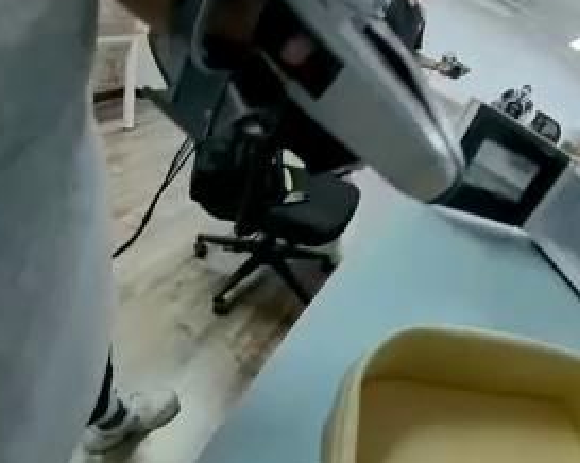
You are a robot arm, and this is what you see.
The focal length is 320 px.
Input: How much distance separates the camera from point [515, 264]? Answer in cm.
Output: ~60.9cm.
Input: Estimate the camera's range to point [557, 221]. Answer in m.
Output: ~0.678m.
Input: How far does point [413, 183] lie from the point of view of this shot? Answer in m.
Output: ~0.125m.
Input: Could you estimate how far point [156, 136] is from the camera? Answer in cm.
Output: ~247.2cm.
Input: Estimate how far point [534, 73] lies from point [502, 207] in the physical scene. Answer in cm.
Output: ~476.0cm.
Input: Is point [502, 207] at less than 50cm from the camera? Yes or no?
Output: No.
